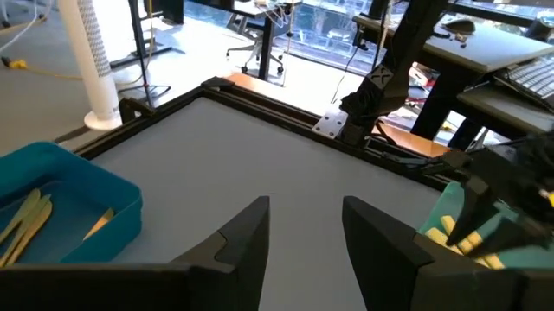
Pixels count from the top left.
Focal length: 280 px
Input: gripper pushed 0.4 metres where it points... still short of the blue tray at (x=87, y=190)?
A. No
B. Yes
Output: A
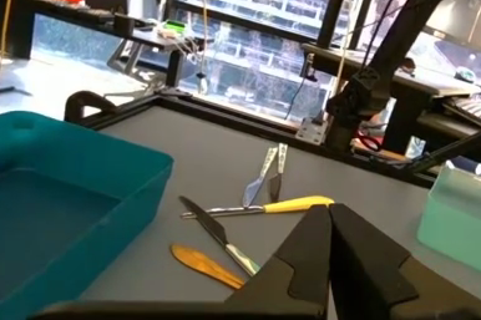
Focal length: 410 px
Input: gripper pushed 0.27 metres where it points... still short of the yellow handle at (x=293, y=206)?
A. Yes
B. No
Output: A
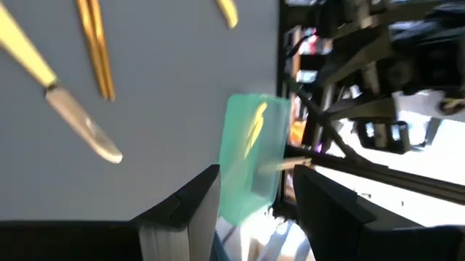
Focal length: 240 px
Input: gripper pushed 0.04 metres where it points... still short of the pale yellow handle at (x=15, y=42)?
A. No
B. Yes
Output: B
